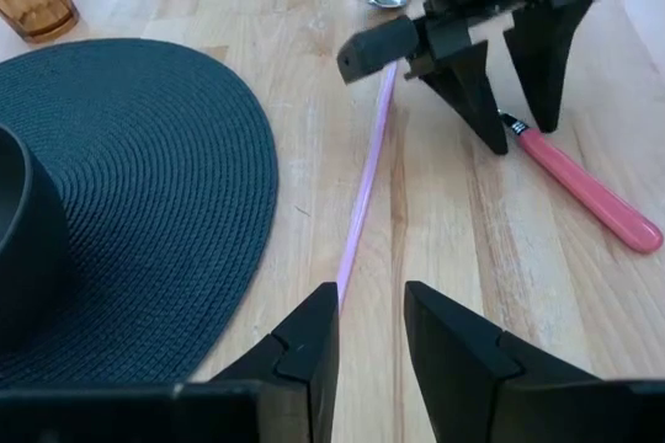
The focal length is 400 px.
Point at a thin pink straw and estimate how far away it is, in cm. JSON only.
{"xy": [342, 271], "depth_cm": 23.0}
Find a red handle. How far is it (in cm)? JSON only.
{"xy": [618, 215], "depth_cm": 22.0}
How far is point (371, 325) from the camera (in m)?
0.212
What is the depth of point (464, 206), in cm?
24.3
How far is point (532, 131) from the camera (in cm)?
25.9
